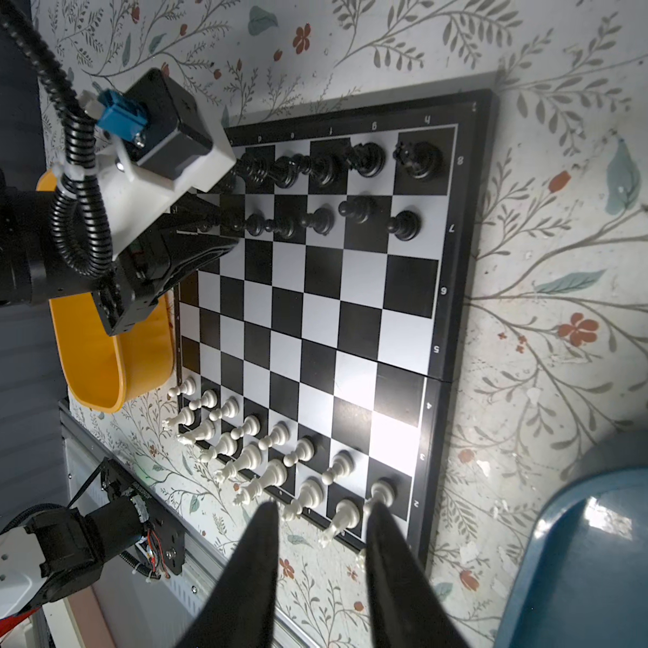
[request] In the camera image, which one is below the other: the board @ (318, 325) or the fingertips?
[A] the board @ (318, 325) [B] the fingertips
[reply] B
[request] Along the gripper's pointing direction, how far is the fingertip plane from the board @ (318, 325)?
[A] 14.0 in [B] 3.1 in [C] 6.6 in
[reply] C
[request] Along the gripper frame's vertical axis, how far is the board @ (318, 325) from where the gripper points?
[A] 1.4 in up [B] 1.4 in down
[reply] B
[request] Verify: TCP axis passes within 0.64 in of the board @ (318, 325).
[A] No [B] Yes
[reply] A
